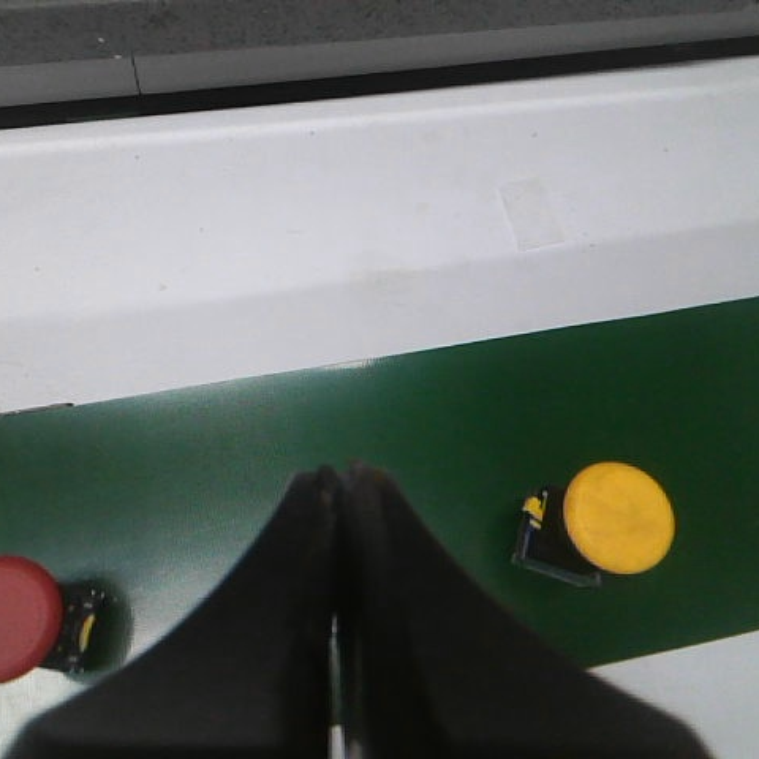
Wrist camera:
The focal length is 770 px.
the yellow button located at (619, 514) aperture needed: 1.5 in
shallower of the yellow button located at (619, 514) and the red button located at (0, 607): The red button
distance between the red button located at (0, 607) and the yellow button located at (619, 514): 8.4 in
